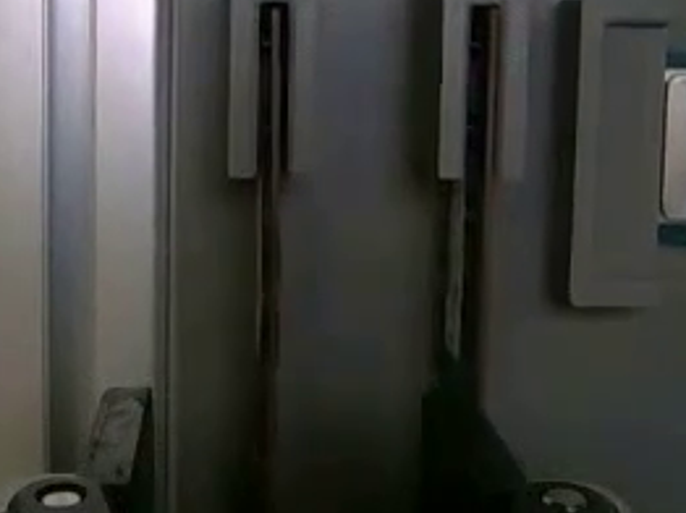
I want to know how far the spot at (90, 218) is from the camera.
20.3 cm.
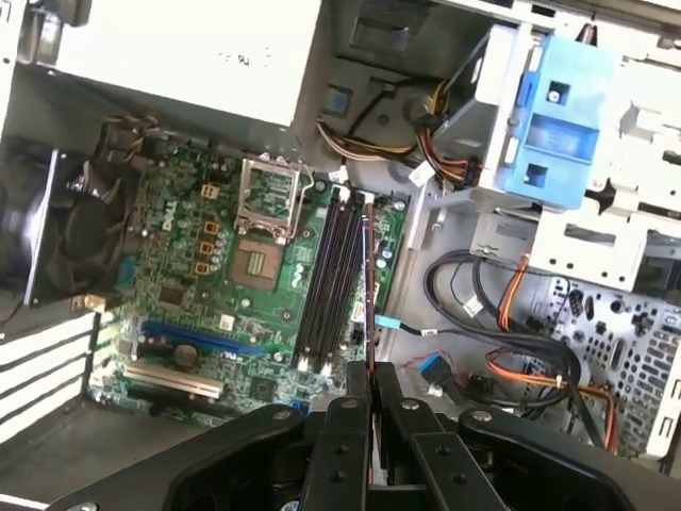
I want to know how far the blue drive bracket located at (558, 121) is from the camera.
21.8 cm.
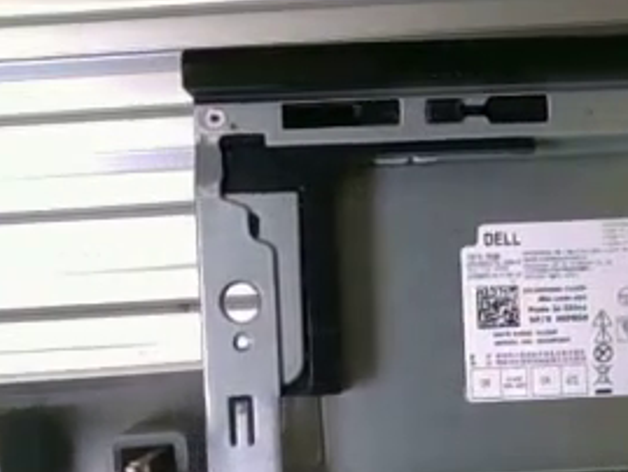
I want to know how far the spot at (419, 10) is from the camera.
38.6 cm.
